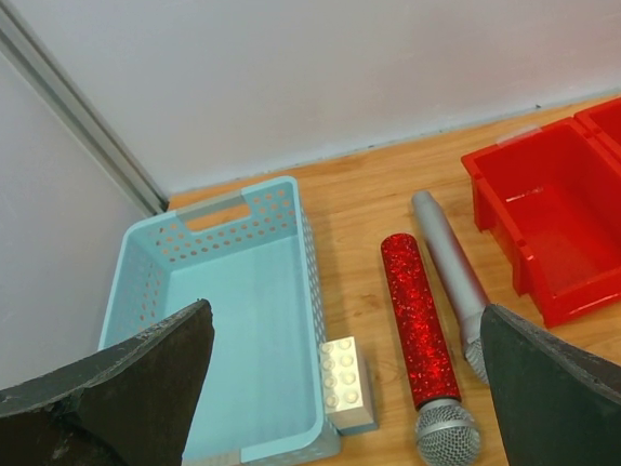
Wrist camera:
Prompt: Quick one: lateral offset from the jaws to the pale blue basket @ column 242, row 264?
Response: 13.1 cm left.

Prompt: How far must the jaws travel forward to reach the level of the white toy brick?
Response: Approximately 6.3 cm.

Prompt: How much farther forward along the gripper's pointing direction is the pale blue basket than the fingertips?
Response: Approximately 26.9 cm.

